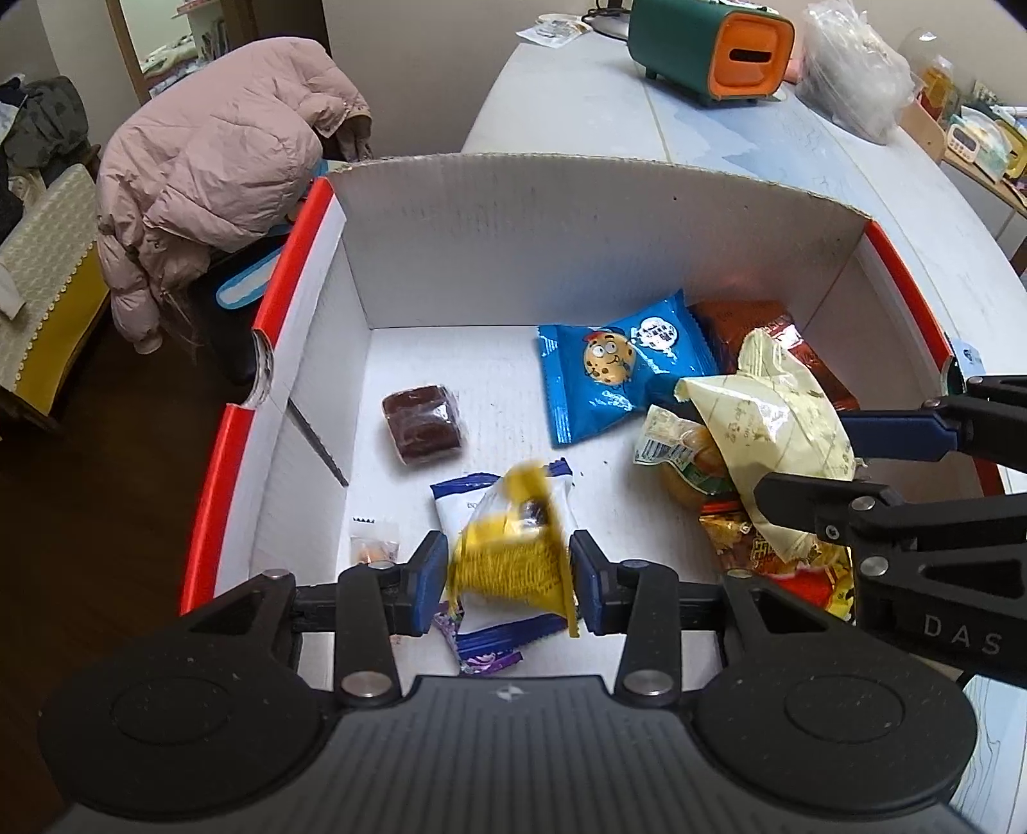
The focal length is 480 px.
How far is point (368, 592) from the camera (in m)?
0.088
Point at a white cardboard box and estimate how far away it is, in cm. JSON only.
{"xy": [578, 244], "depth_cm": 22.0}
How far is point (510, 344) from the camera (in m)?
0.264
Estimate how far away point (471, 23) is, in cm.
75.5
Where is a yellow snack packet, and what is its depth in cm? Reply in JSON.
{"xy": [513, 558], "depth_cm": 13.9}
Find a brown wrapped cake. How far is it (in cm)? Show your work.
Pixel: (421, 433)
Edges: (413, 388), (433, 459)
Size in the image = √((433 - 413)² + (459 - 388)²) = 74 px
True size ≈ 3.4 cm
Depth = focal length · true size / size in the image = 480 · 3.4 / 74 = 22.1 cm
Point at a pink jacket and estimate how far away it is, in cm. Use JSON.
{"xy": [217, 160], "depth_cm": 56.2}
